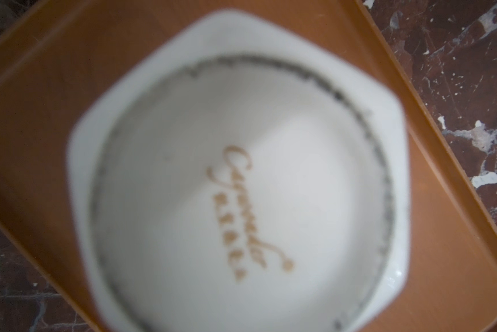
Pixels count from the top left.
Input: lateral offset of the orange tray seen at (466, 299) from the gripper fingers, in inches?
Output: Estimate: 6.4 inches right.
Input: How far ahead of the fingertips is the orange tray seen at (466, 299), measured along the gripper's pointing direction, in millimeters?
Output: About 35 millimeters along the axis.
